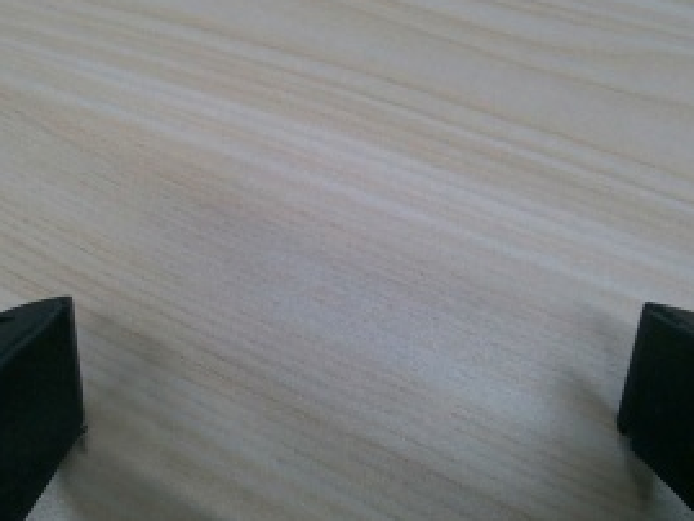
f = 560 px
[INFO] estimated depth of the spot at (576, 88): 141 mm.
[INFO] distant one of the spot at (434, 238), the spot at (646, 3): The spot at (646, 3).
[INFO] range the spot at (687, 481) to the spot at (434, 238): 60 mm.
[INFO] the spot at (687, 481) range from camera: 77 mm.
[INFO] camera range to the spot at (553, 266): 119 mm.
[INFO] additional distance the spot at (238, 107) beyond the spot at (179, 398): 31 mm.
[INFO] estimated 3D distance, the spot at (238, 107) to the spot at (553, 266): 78 mm.
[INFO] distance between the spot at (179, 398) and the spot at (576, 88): 116 mm.
